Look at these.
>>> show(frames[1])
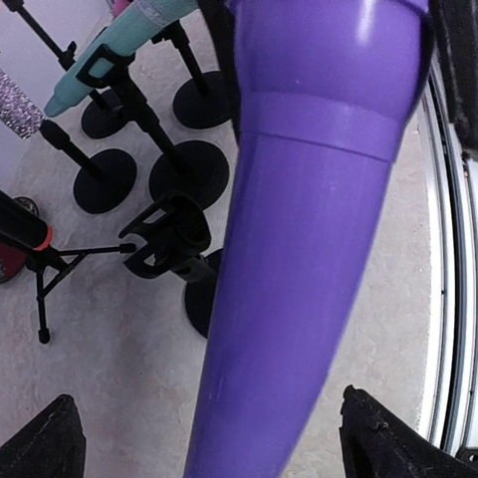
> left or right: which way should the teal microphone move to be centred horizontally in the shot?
right
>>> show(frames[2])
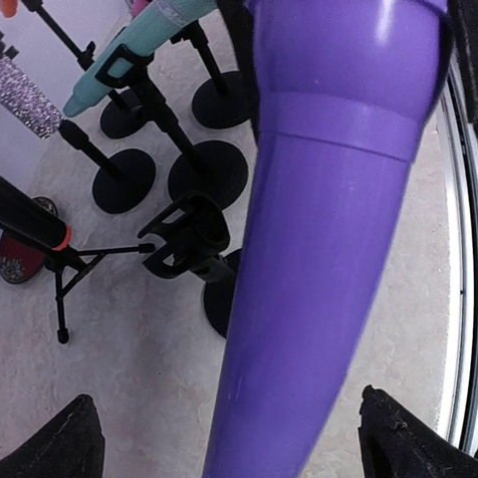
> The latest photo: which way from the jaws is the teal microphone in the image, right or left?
left
